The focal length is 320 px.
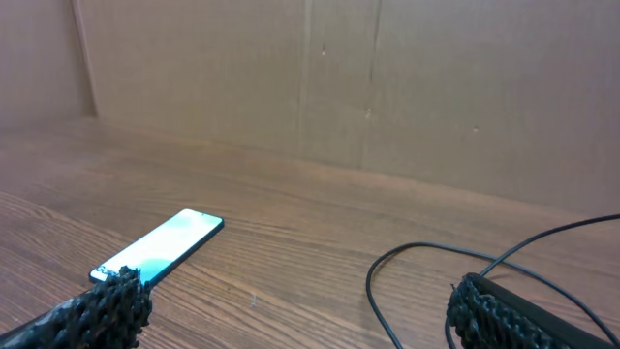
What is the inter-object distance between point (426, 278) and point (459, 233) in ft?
0.41

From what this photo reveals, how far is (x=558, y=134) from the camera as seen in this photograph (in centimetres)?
50.1

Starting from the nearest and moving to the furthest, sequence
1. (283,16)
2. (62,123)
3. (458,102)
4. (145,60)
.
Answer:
1. (458,102)
2. (283,16)
3. (145,60)
4. (62,123)

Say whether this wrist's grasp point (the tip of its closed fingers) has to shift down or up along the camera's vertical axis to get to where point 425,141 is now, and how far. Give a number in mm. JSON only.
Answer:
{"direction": "up", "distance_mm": 95}

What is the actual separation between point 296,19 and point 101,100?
0.66 m

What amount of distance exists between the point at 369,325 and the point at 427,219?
23.2 centimetres

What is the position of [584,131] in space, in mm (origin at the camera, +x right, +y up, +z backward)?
(435, 65, -487)

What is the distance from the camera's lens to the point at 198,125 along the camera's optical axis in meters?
0.80

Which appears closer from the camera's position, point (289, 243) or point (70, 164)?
point (289, 243)

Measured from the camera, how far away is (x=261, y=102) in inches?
27.60

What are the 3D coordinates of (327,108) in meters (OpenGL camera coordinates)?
(0.043, 0.133, -0.643)

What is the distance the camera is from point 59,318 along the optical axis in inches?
2.53

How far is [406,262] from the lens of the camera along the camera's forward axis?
1.286ft

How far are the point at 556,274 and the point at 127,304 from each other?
1.536ft

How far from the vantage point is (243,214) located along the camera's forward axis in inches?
19.03

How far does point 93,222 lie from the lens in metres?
0.45

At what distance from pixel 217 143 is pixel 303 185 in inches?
11.92

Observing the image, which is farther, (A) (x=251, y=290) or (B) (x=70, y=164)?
(B) (x=70, y=164)

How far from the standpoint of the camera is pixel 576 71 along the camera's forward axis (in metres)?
0.47

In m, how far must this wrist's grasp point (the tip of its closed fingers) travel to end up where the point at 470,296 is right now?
0.05

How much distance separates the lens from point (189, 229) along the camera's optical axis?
426mm

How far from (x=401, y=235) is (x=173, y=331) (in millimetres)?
306

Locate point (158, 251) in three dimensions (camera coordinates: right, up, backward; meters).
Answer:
(-0.182, -0.096, -0.383)

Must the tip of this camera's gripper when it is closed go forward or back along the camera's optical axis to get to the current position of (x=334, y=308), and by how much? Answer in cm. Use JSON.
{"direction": "forward", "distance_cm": 22.8}

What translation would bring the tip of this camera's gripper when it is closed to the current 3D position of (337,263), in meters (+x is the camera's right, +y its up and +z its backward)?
(0.038, -0.076, -0.291)

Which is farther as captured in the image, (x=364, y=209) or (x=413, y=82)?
(x=413, y=82)

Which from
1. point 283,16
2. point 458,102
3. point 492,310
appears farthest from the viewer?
point 283,16
